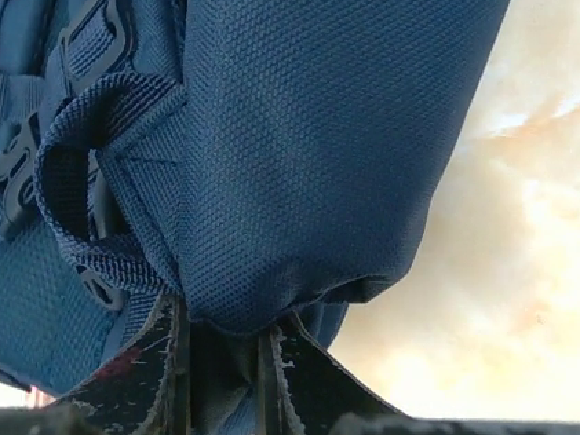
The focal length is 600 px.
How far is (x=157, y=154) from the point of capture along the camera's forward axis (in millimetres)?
134

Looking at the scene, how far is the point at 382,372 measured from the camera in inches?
9.51

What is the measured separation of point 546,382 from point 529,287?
0.034 m

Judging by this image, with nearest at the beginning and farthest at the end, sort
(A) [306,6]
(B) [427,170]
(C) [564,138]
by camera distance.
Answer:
(A) [306,6]
(B) [427,170]
(C) [564,138]

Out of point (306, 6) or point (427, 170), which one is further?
point (427, 170)

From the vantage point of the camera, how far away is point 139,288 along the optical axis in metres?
0.140

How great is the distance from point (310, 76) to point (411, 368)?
160 mm

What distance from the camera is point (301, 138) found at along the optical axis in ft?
0.362

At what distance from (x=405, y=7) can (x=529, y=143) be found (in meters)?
0.133

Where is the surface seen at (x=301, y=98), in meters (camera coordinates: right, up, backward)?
(0.002, 0.022, -0.109)

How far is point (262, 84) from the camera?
10.7cm

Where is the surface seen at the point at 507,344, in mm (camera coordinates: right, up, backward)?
(79, -46, -224)

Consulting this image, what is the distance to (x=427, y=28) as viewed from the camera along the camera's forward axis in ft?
0.383

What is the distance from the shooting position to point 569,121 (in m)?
0.223

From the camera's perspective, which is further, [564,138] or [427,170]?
[564,138]

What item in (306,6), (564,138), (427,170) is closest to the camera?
(306,6)

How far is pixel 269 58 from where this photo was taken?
0.348ft

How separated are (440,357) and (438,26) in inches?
5.89

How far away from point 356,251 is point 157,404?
0.057 meters

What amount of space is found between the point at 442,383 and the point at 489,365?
0.061 ft

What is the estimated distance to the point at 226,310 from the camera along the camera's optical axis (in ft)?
0.368

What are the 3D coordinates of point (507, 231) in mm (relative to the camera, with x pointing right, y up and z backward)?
(81, -5, -228)

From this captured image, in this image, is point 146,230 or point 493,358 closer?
point 146,230
